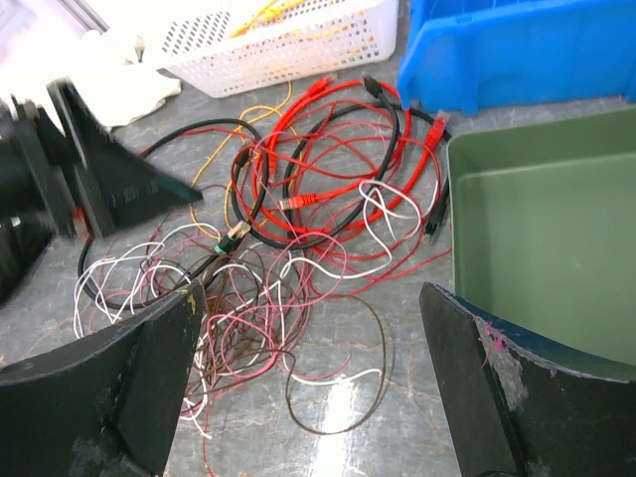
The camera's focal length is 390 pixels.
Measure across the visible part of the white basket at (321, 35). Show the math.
True size ≈ 32.1 cm
Edges: (146, 48), (394, 48)
Size in the image = 394 − 146 = 248 px
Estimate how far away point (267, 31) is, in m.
0.415
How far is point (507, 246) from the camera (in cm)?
32.6
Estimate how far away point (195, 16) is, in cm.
57.3
